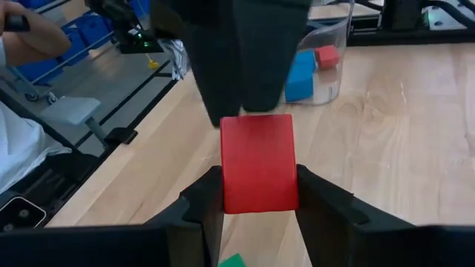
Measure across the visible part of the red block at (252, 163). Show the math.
True size: about 2.9 cm
Endpoints: (222, 165), (295, 162)
Size in the image = sqrt((295 - 222)^2 + (165 - 162)^2) = 73 px
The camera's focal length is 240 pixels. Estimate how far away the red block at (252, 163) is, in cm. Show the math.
Depth = focal length * true size / size in the image = 240 * 2.9 / 73 = 9.5 cm
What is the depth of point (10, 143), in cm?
57.1
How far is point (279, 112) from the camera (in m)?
0.33
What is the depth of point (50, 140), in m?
0.72
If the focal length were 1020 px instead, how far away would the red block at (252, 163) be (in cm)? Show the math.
Depth = focal length * true size / size in the image = 1020 * 2.9 / 73 = 40.5 cm
